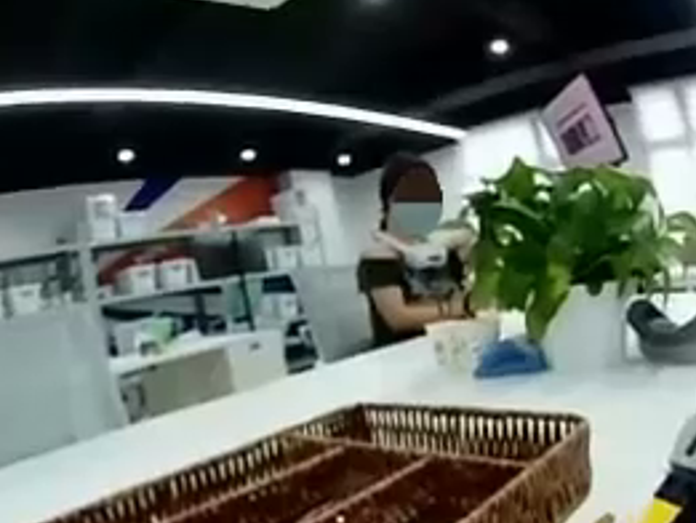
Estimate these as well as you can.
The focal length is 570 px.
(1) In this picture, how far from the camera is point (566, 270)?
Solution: The depth is 2.4 feet.
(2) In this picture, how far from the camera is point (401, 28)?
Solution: The depth is 12.1 feet.
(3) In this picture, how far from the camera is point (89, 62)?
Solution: The depth is 10.2 feet.
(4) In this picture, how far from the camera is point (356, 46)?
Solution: The depth is 12.7 feet.
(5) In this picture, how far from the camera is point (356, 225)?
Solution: The depth is 18.8 feet.
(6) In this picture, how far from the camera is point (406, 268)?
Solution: The depth is 5.5 feet.
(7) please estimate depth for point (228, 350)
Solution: Its depth is about 9.7 feet.
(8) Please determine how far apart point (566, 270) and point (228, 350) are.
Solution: Roughly 8.1 feet.
